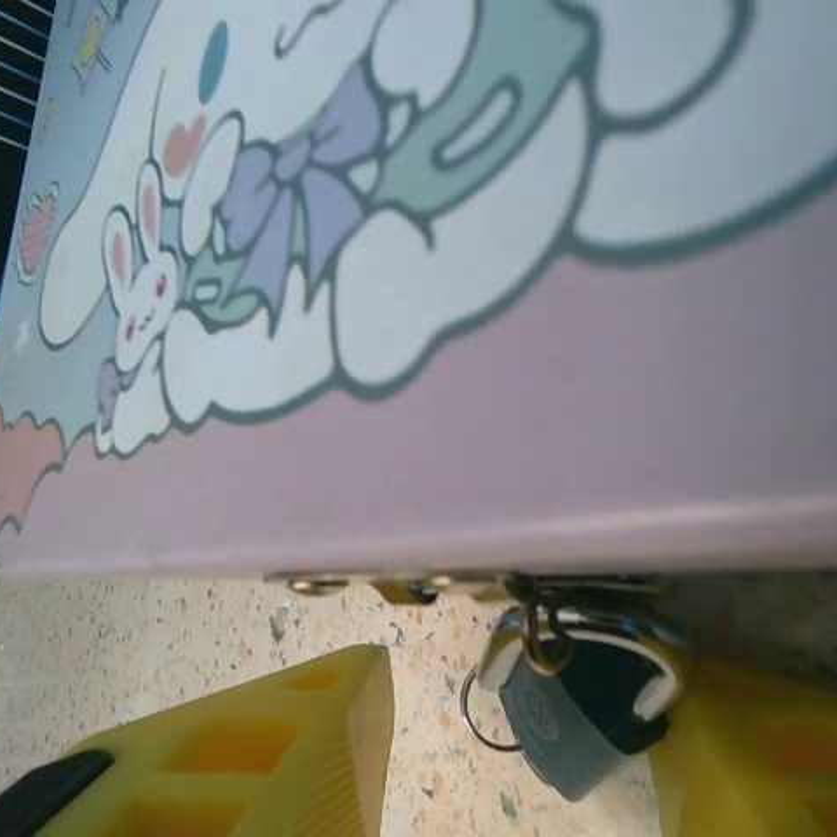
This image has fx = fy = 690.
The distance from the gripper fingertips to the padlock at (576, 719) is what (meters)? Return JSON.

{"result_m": 0.013}

